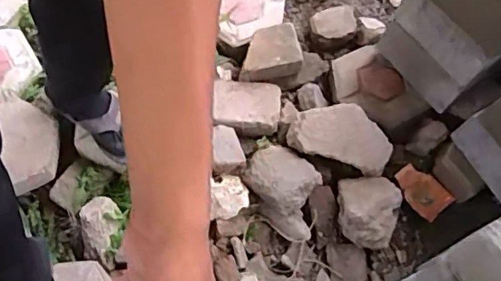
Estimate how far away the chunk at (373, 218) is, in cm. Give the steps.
Endpoints: (373, 176), (373, 250)
True size ≈ 14.5 cm
Apparent size = 250 − 176 = 74 px
Focal length ≈ 520 px
Distance from the camera = focal length × true size / apparent size = 520 × 14.5 / 74 = 101.9 cm
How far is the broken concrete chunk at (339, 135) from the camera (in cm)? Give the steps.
Endpoints: (293, 118), (392, 153)
True size ≈ 21.2 cm
Apparent size = √((392 − 293)² + (153 − 118)²) = 105 px
Distance from the camera = focal length × true size / apparent size = 520 × 21.2 / 105 = 105.0 cm
